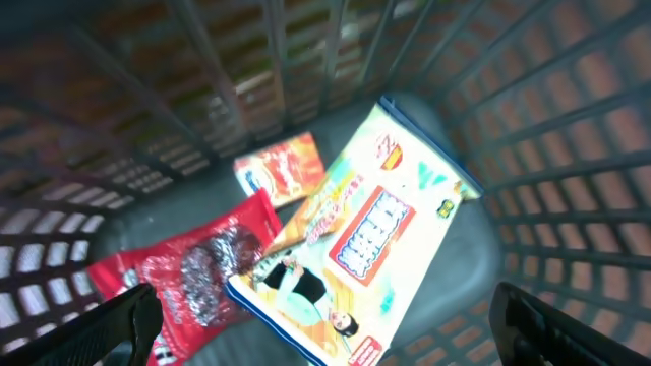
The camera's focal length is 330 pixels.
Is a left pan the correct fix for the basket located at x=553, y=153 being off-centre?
no
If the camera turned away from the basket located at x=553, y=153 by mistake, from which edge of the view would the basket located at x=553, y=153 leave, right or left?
right
